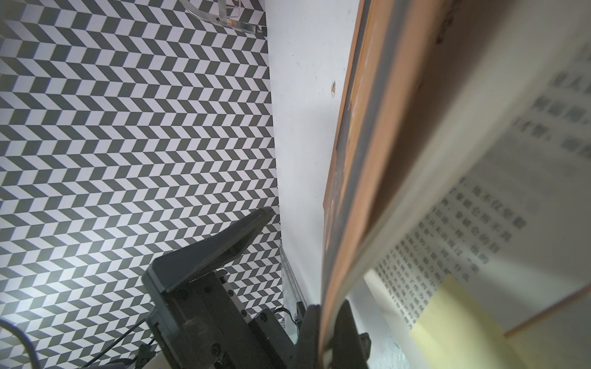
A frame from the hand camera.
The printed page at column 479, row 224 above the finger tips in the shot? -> yes
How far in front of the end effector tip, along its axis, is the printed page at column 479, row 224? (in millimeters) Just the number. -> 9
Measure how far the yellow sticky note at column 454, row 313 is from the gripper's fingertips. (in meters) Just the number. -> 0.068
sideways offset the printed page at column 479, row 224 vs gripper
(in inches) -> 2.8 right
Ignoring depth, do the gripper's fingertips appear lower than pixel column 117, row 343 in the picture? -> no
